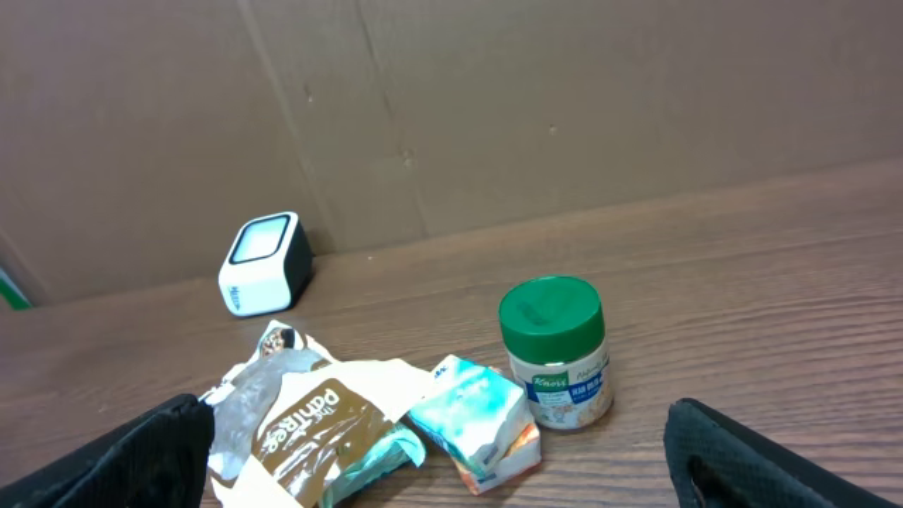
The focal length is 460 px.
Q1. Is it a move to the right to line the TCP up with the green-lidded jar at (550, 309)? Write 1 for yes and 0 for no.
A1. 1

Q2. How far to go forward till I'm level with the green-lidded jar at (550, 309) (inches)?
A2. Approximately 6.8 inches.

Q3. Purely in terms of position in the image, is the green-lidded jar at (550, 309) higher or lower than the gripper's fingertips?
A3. Higher.

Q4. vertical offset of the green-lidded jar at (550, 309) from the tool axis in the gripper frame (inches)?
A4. Down 3.1 inches.

